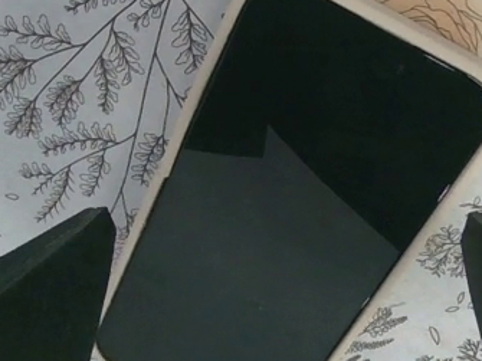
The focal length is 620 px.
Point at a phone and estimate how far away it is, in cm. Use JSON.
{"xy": [340, 120], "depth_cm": 16.1}
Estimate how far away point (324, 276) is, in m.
0.181
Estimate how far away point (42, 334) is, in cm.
10.9
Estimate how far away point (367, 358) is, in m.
0.207
